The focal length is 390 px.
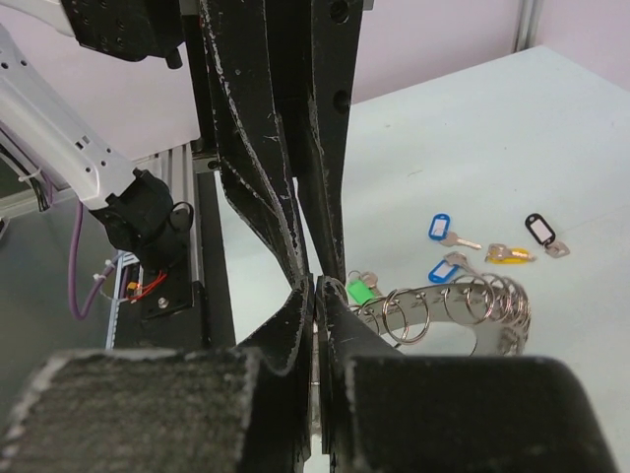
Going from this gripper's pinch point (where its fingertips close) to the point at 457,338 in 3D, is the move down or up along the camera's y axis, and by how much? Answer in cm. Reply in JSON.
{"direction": "down", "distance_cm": 9.0}

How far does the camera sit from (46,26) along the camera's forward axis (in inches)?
23.12

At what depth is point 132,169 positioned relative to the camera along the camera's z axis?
463mm

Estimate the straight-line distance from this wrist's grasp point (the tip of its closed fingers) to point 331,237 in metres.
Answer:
0.022

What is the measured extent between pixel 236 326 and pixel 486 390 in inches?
18.59

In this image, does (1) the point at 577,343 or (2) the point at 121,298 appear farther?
(2) the point at 121,298

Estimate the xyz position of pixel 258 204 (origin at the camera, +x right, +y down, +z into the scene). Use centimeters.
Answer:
(-2.8, -1.6, 17.8)

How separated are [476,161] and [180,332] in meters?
0.489

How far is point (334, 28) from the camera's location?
14.3cm

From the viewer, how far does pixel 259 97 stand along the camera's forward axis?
141 mm

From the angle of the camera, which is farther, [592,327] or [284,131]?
[592,327]

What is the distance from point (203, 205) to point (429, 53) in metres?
0.542

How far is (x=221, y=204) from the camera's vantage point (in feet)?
2.105

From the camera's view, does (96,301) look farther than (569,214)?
Yes

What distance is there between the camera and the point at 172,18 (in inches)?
6.03

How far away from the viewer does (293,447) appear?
65 millimetres

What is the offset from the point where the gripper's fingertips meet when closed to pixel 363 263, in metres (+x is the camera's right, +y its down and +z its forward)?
(0.059, 0.015, 0.353)

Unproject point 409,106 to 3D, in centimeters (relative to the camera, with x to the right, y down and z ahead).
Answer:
(16.7, -24.6, 71.5)

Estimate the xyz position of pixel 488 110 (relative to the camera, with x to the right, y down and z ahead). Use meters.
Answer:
(0.293, -0.221, 0.661)

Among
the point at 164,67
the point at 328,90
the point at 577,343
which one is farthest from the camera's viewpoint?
the point at 164,67

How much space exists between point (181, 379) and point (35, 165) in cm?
85.0

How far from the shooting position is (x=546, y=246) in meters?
0.463

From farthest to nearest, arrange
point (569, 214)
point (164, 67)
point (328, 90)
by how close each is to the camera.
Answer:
point (164, 67)
point (569, 214)
point (328, 90)

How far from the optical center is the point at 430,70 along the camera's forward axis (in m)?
0.804

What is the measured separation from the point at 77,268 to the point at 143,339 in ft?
0.709

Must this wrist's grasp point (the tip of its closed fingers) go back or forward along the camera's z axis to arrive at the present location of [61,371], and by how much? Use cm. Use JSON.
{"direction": "back", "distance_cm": 11.6}

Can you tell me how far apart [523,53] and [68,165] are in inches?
32.05
